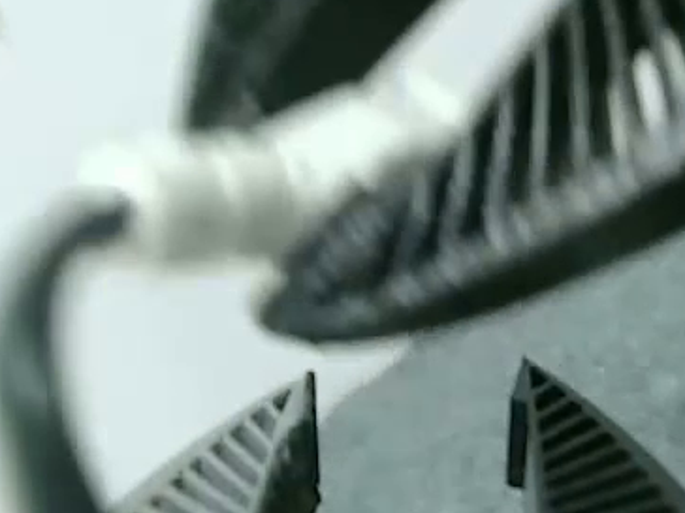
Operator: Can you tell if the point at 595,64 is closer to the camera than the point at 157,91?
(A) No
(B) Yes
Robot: B
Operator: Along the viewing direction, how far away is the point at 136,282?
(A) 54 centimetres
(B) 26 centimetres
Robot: A
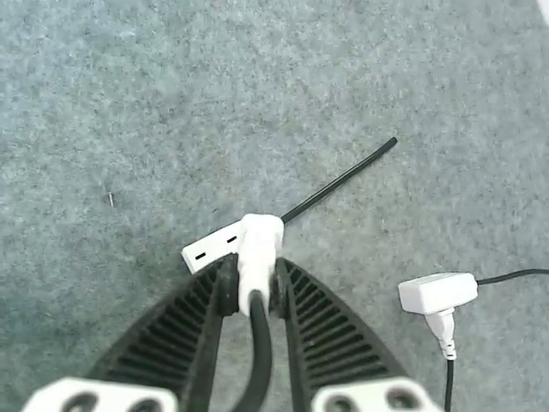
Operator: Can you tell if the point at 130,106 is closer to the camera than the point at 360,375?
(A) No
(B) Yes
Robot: A
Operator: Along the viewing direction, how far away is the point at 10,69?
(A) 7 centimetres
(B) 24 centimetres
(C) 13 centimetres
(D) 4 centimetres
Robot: B
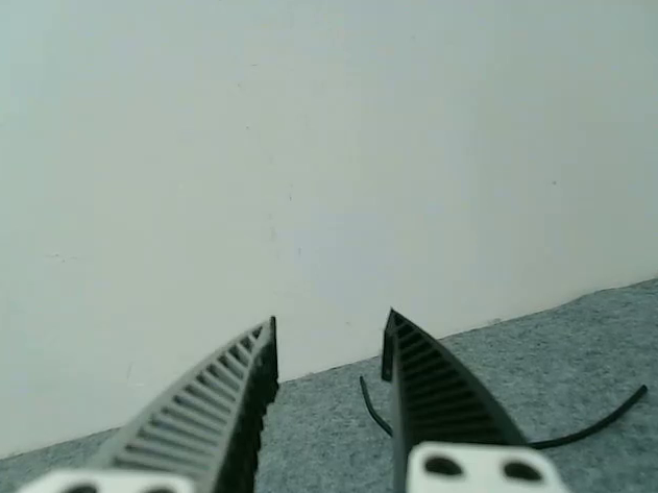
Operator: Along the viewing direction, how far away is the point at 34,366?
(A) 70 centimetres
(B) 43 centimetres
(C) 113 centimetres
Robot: B
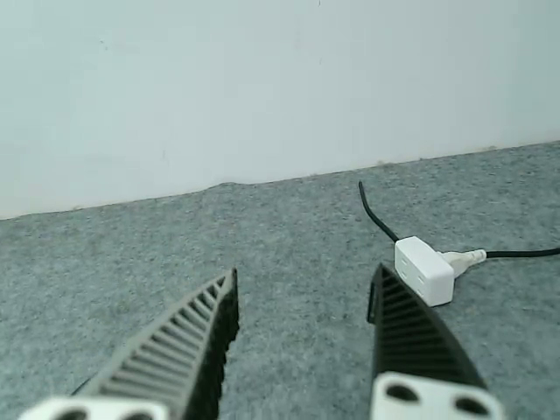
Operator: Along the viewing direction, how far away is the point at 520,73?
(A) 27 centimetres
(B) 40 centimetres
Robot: B
